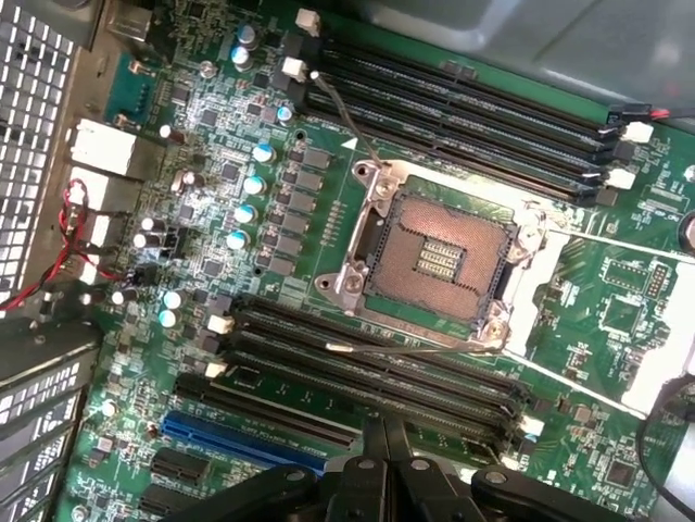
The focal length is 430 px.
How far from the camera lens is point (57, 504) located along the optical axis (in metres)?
0.217

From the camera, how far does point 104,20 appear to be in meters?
0.170

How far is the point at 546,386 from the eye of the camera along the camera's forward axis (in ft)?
0.680

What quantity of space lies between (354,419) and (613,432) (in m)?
0.131

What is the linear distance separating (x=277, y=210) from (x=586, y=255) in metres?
0.148

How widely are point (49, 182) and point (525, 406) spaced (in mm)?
230

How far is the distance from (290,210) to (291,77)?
2.31 inches

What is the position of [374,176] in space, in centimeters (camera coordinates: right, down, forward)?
(1.3, -4.1, 19.6)

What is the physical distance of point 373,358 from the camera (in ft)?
0.669

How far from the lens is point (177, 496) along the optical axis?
0.698ft

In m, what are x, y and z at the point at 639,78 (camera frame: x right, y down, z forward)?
(0.116, -0.074, 0.168)

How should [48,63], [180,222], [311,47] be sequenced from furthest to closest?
[180,222] > [311,47] > [48,63]

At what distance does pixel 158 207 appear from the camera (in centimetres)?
20.3

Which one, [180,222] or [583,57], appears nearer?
[583,57]

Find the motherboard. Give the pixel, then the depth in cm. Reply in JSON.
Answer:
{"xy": [608, 315], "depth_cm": 20.4}

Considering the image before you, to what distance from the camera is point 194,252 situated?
0.205 metres

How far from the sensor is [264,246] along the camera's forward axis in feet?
0.668

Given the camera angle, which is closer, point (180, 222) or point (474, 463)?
point (474, 463)
